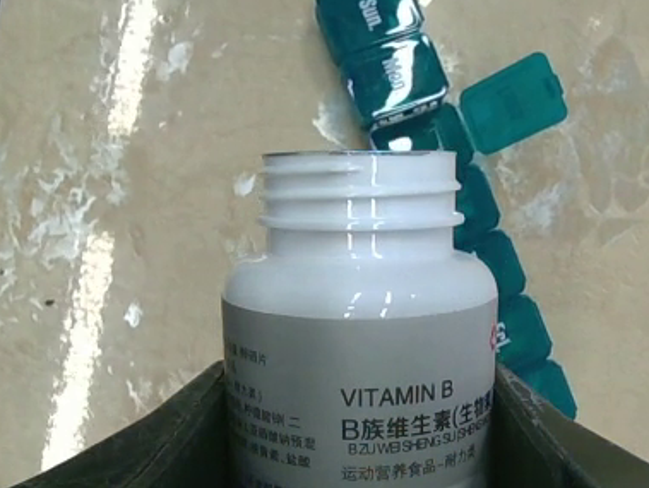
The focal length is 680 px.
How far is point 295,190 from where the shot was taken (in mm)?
108

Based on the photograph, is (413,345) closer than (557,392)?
Yes

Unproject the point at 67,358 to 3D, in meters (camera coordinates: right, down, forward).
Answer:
(-0.102, 0.046, 0.273)

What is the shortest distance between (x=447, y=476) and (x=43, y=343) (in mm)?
212

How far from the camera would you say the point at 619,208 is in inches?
11.93

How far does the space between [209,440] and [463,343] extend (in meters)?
0.044

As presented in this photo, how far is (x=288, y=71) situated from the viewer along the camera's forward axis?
0.295 meters

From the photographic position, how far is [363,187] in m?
0.105

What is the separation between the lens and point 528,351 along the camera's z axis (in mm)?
267

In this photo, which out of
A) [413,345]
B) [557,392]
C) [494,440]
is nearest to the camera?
[413,345]

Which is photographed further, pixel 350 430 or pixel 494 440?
pixel 494 440

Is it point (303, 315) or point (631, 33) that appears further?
point (631, 33)

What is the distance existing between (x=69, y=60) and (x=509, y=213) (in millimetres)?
196

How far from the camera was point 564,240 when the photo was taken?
0.980 ft

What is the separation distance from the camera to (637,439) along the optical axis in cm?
29.2

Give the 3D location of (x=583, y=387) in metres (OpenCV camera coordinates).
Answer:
(0.116, 0.065, 0.292)

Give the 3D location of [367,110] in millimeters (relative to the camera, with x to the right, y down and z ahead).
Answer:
(17, -52, 271)

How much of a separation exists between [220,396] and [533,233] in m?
0.212

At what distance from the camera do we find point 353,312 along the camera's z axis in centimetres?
10.0

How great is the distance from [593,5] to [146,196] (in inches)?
8.64

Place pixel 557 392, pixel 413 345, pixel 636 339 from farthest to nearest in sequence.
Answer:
pixel 636 339 → pixel 557 392 → pixel 413 345

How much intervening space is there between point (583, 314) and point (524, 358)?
0.157 ft

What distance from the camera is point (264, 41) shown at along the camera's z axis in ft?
0.968
